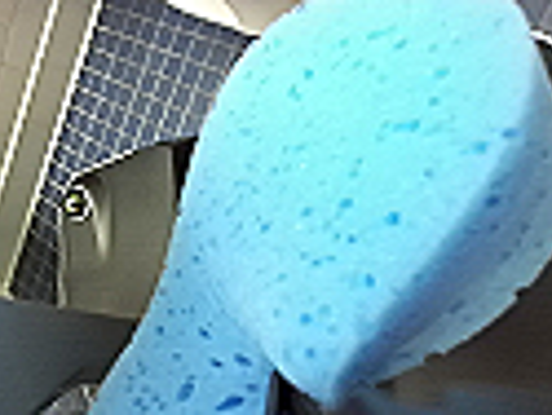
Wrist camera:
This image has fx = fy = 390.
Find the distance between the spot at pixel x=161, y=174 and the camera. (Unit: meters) 0.518 meters
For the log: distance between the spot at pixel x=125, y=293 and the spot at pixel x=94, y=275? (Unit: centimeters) 6.7 centimeters
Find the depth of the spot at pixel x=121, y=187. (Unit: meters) 0.542 meters
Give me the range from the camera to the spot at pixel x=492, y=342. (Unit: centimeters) 34.3 centimeters
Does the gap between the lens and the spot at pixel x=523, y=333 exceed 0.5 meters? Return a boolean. False
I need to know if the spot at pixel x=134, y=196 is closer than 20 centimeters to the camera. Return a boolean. False
